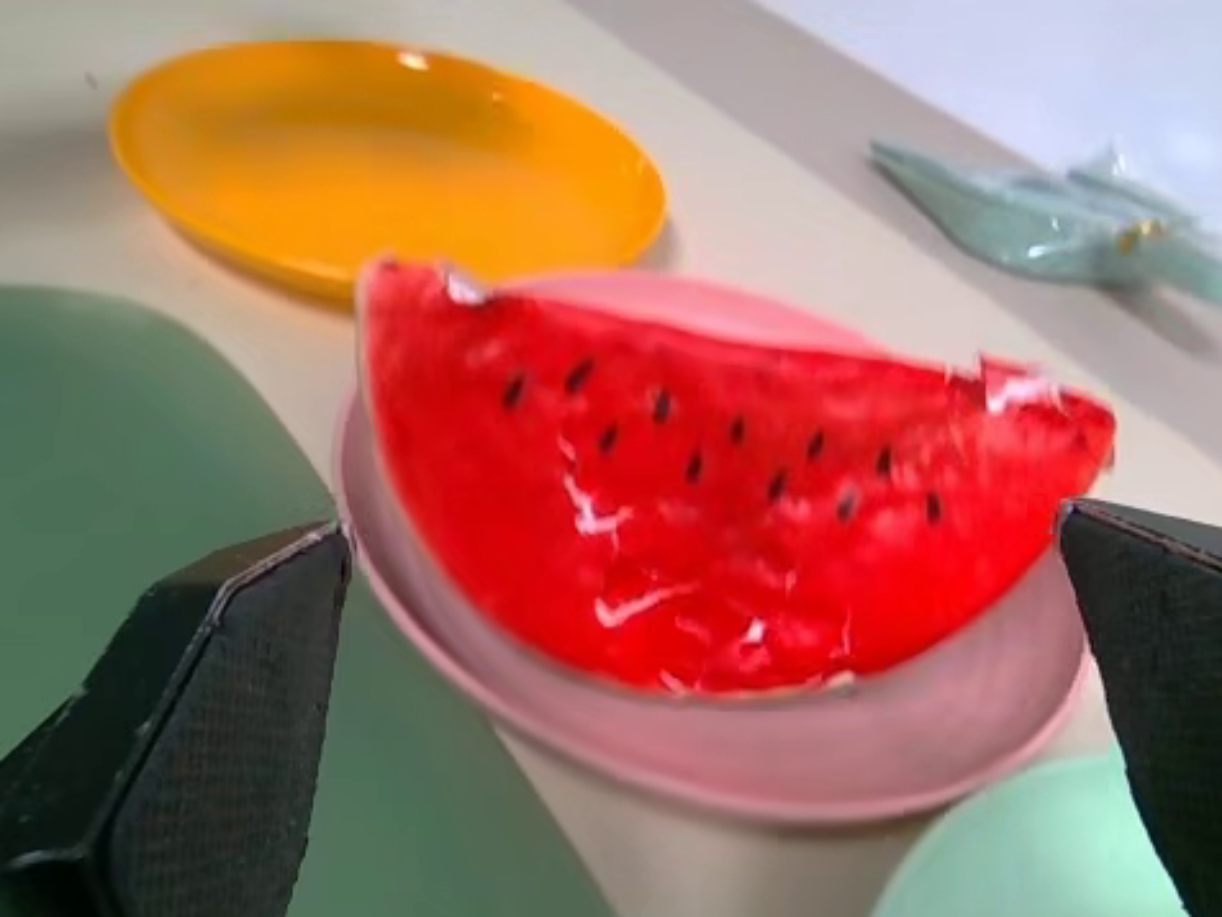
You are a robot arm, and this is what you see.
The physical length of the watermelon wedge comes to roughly 0.147 m.
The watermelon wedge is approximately 0.078 m in width.
